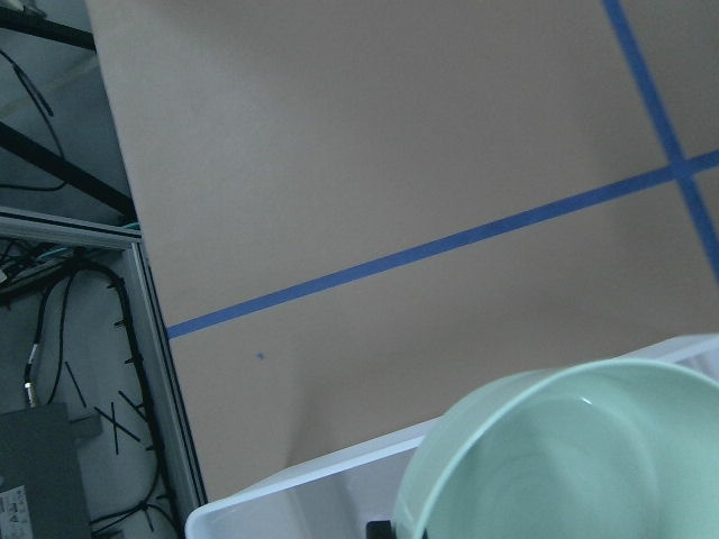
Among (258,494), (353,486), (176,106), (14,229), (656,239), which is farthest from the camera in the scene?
(14,229)

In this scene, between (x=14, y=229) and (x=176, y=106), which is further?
(x=14, y=229)

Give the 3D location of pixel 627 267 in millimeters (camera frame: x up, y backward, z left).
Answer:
(3, -331, -169)

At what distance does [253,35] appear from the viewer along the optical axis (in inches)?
16.60

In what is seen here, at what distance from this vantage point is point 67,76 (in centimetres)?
155.4

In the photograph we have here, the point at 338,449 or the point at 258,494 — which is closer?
the point at 258,494

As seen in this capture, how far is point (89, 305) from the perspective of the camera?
134.1cm

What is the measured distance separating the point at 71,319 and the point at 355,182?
1.236 metres

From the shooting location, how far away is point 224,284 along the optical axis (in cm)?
41.9

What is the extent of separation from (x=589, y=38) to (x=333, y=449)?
1.100ft

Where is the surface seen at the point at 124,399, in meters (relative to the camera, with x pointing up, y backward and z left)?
(-0.314, -1.294, 0.585)

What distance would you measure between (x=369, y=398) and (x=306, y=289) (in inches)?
3.68

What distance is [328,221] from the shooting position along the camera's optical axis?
1.294 ft

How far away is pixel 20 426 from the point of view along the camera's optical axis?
1136 mm

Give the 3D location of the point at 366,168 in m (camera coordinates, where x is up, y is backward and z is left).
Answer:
(0.077, -0.387, -0.005)

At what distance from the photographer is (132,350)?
1.284m

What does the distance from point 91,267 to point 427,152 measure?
47.66 inches

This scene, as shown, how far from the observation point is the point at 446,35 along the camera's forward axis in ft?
1.226

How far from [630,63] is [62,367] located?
144.7cm

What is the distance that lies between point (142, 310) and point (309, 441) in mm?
1029

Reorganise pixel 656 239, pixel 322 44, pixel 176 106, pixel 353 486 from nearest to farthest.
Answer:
pixel 656 239 → pixel 353 486 → pixel 322 44 → pixel 176 106

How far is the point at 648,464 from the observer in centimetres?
19.5

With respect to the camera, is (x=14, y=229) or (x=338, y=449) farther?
(x=14, y=229)
